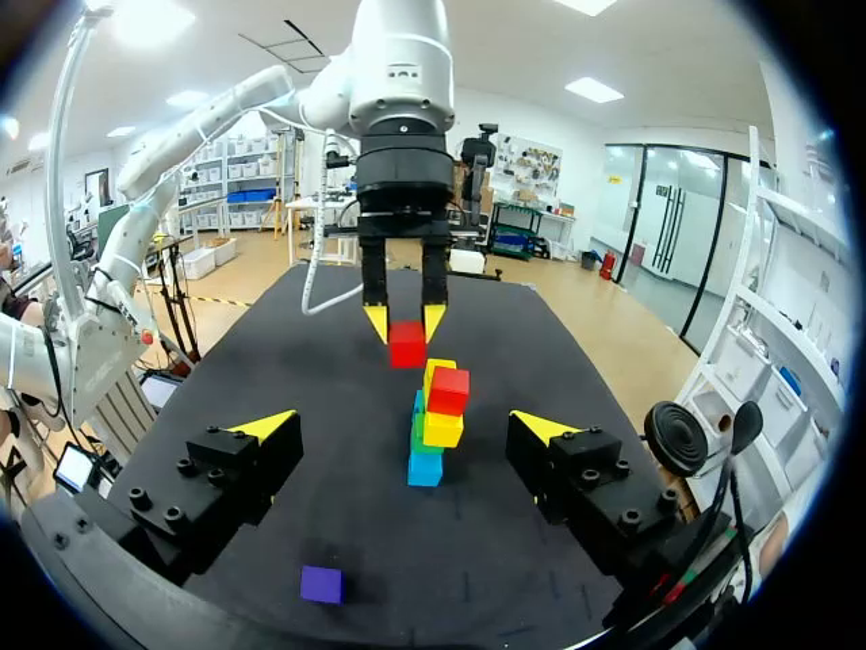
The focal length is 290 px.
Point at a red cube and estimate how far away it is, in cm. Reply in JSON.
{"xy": [449, 386], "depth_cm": 22.2}
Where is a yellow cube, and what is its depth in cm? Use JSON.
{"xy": [443, 429], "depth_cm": 22.6}
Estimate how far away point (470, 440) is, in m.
0.307
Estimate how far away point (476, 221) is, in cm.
255.7
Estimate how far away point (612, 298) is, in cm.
301.5
